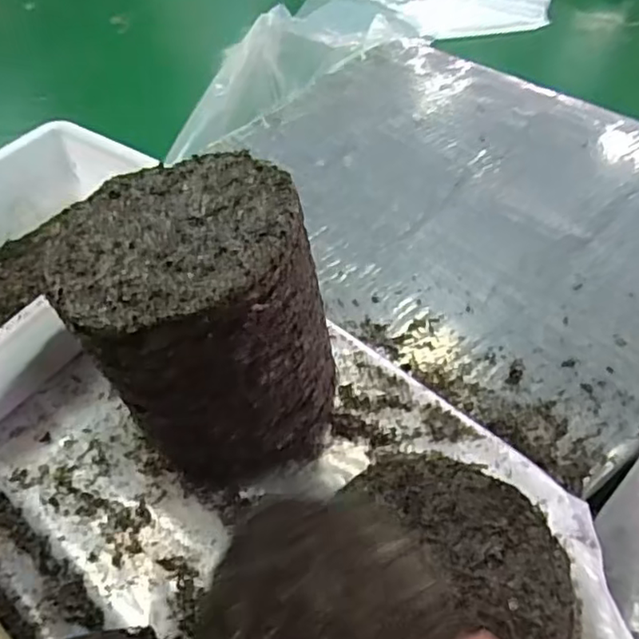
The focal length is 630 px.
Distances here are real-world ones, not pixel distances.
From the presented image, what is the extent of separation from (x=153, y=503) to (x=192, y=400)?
14.9cm

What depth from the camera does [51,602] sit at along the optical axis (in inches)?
21.17

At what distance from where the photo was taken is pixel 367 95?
115.4 centimetres

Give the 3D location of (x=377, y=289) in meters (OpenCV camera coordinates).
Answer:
(0.078, -0.040, 0.855)

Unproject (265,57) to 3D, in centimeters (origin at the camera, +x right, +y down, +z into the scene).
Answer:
(-11.4, -55.4, 133.7)

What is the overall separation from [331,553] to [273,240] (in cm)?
22.0

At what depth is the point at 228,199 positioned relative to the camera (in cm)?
50.8

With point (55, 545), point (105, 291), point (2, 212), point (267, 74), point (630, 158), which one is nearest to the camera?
point (105, 291)

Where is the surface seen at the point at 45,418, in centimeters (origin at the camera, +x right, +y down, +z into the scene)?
(-28.4, 10.3, 65.8)

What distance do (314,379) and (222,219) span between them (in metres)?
0.165

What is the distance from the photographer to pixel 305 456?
0.606 m

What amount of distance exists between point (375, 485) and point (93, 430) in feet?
0.990

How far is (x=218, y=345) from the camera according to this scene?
460mm

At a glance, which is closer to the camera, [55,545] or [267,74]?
[55,545]

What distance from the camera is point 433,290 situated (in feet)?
2.788

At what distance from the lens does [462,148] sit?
1.040m

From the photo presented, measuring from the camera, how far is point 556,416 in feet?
2.344

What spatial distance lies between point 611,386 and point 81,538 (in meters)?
0.590

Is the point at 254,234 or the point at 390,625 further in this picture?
the point at 254,234

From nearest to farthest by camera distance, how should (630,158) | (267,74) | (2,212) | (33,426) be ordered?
(33,426) < (2,212) < (630,158) < (267,74)

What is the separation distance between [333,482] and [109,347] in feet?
0.827

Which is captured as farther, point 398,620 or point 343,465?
point 343,465

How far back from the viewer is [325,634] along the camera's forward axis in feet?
1.222
